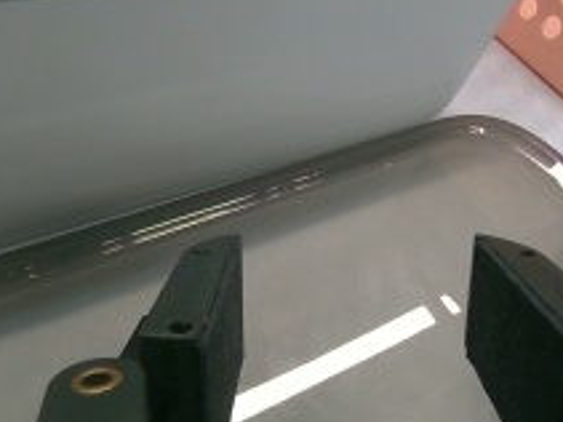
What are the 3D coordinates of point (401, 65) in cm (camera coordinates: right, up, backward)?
(3.6, 4.4, -17.7)

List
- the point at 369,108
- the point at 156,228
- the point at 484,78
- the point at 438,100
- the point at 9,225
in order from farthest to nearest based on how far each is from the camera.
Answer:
the point at 484,78 → the point at 438,100 → the point at 369,108 → the point at 156,228 → the point at 9,225

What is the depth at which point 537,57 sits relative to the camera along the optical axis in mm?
261

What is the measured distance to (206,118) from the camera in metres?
0.148

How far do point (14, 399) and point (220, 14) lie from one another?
0.310 feet

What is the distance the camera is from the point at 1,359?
0.131 m

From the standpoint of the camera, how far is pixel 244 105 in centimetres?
15.2

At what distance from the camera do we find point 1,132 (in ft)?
0.389

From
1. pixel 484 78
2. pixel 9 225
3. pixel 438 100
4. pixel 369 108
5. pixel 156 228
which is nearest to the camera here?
pixel 9 225

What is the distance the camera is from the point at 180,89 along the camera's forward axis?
0.135 meters

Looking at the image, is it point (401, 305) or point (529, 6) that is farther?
point (529, 6)

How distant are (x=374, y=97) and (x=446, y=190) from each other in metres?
0.043

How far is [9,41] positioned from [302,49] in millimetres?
69

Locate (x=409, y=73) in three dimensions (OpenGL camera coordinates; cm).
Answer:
(4.0, 4.3, -18.3)

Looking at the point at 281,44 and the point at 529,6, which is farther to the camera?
the point at 529,6

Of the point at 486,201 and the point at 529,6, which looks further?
the point at 529,6

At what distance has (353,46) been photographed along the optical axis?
157mm

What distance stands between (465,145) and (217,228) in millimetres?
105

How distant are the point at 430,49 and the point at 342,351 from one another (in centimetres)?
9.5

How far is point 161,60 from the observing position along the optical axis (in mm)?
126

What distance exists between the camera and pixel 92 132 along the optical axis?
0.430 feet

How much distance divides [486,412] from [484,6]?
11.8 centimetres

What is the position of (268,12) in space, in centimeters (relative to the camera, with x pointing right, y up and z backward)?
(-0.3, 4.4, -13.1)
